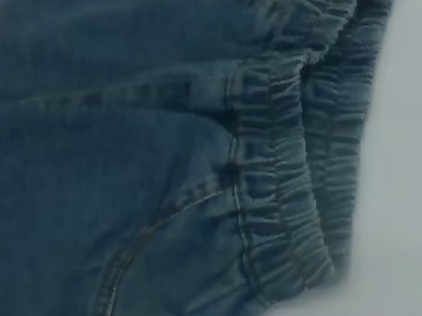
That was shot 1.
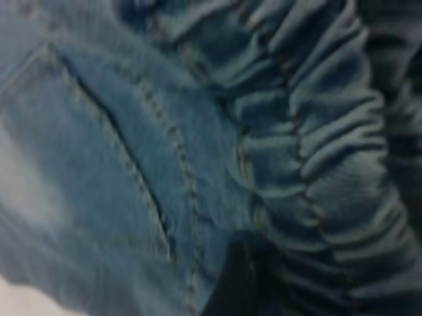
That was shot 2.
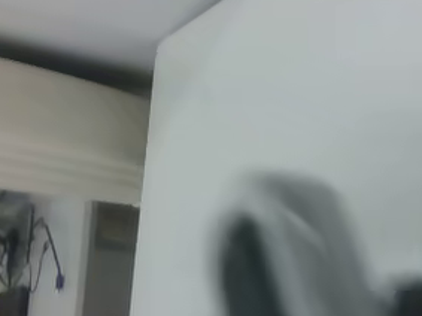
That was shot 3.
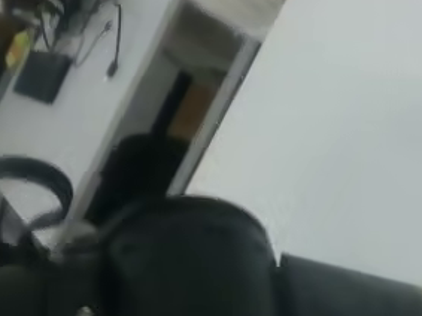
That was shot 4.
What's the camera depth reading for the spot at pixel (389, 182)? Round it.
~0.66 m.
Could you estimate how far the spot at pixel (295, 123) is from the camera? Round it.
~0.82 m.
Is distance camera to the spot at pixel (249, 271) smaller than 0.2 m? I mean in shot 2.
Yes.
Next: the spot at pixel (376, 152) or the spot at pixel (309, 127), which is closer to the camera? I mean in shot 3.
The spot at pixel (376, 152).
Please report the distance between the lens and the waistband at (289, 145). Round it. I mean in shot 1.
~0.50 m.
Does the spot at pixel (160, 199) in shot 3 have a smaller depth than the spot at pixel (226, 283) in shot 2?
No.
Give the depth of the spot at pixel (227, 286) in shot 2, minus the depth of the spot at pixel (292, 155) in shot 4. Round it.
-0.70 m.
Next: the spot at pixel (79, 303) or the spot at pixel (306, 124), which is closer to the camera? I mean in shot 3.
The spot at pixel (306, 124).
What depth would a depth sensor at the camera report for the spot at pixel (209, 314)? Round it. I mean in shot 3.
~0.82 m.
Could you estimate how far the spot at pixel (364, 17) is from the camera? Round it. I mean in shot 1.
~0.55 m.
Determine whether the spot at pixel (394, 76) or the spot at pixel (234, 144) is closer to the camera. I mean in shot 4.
The spot at pixel (394, 76).
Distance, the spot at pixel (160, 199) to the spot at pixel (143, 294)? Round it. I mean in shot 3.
~0.11 m.
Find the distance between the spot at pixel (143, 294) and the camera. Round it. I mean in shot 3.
~1.00 m.
